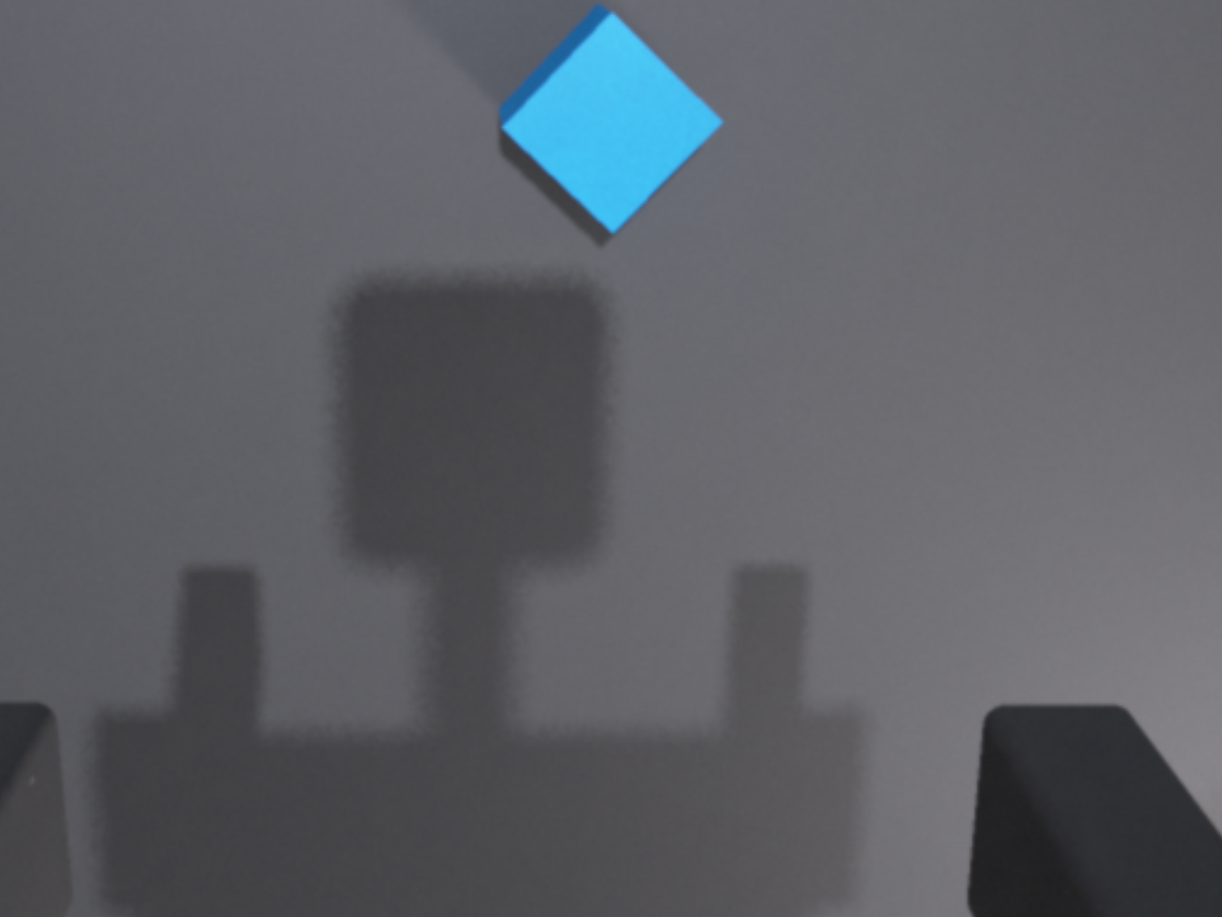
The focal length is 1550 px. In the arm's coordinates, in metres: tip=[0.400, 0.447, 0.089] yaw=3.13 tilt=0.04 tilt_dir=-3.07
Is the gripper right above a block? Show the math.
Block: pixel (607, 117)
Going straight down, the gripper lands at: (488, 369)
Error right in the picture: about 0.017 m
Error up in the picture: about 0.043 m
Picture right, in the arm's axes = (cos(yaw), sin(yaw)) = (cos(3.13), sin(3.13)) = (-1.000, 0.012)
Picture up, in the arm's axes = (-sin(yaw), cos(yaw)) = (-0.012, -1.000)
Move = error right * picture right + error up * picture up = 0.017 * (-1.000, 0.012) + 0.043 * (-0.012, -1.000) = (-0.018, -0.043) m
New position = tip + move = (0.400, 0.447) + (-0.018, -0.043) = (0.382, 0.404) m
Length of the move = sqrt((-0.018)^2 + (-0.043)^2) = 0.047 m
Lined up (within 0.02 m)? 0.047 >= 0.02, so no
